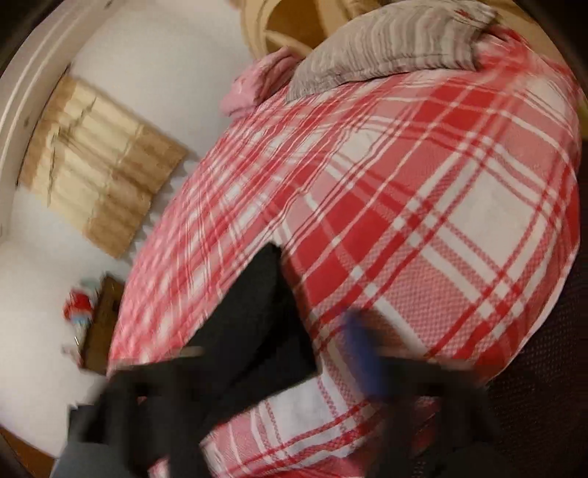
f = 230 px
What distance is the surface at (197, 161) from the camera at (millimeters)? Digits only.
2066

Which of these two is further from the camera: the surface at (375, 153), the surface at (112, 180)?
surface at (112, 180)

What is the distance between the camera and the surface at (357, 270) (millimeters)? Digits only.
147

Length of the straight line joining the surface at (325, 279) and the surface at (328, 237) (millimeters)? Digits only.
38

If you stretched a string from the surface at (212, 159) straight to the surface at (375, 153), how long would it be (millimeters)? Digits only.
988

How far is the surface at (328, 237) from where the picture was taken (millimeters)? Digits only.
186

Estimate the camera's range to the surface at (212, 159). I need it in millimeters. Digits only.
992

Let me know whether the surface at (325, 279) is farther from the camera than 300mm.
No

